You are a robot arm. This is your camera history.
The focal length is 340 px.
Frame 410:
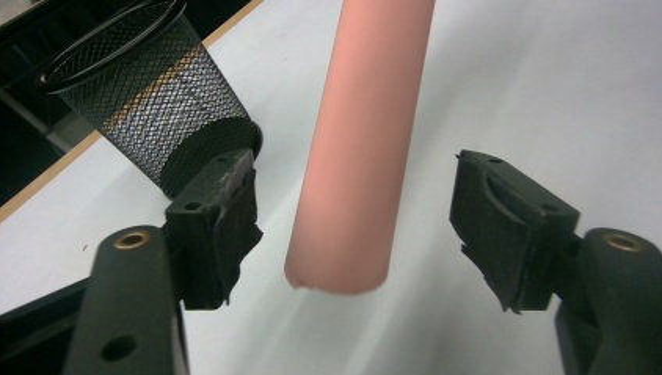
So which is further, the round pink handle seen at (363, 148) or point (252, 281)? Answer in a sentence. I think point (252, 281).
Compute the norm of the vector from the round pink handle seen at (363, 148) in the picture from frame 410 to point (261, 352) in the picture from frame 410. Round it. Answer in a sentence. It's about 4 inches.
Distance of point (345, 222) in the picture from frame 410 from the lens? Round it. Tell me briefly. Depth: 4 inches.
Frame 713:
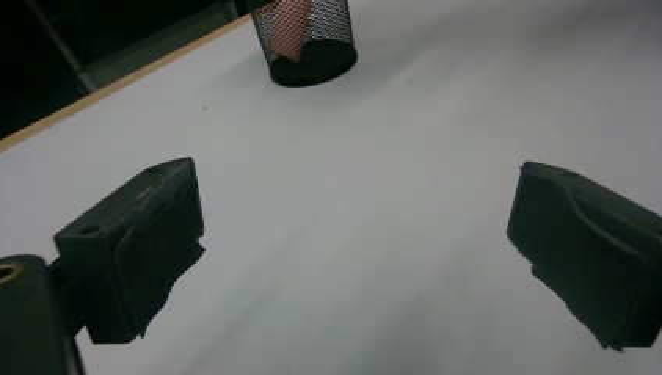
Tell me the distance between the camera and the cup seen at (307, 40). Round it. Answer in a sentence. It's roughly 12 inches from the lens.
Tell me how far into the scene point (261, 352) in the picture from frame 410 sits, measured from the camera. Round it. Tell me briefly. Maybe 6 inches.
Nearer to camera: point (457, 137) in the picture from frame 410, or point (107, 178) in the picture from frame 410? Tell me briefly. Looks like point (457, 137) in the picture from frame 410.
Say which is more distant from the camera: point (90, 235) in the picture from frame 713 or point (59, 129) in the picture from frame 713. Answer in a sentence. Point (59, 129) in the picture from frame 713 is the more distant one.
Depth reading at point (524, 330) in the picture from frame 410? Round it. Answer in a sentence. Point (524, 330) in the picture from frame 410 sits about 5 inches away.
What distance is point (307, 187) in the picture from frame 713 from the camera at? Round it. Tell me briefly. About 8 inches from the camera.
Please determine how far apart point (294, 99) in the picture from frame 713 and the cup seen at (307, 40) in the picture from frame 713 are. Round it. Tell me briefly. Straight line: 3 inches.
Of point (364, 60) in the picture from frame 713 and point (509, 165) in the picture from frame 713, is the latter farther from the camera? nope
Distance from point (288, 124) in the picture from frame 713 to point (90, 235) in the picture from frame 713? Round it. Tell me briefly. Close to 8 inches.
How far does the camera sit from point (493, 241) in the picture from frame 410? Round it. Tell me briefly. Close to 3 inches.
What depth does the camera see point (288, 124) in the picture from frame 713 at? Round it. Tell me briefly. Close to 10 inches.
